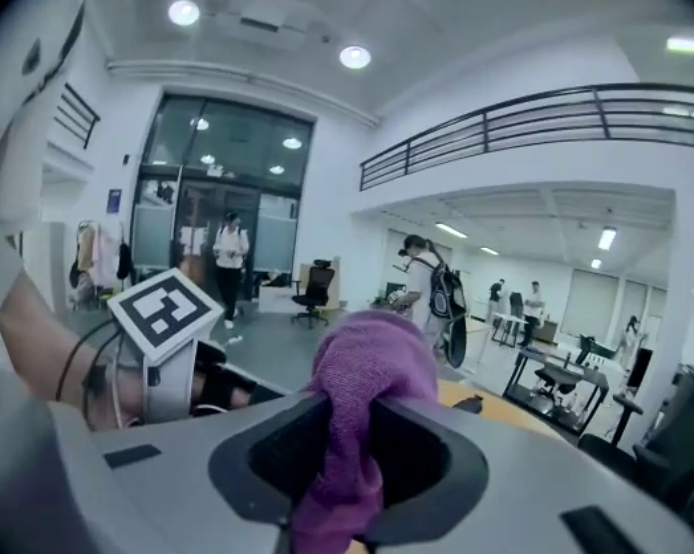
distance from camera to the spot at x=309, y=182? 166.4 in
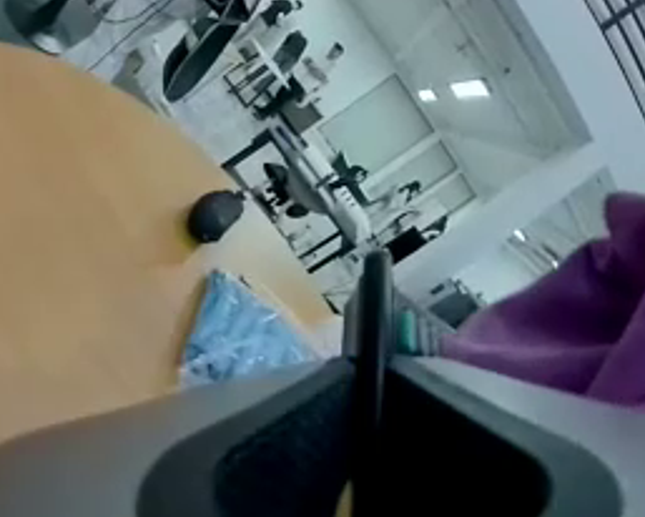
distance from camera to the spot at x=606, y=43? 72.1 in
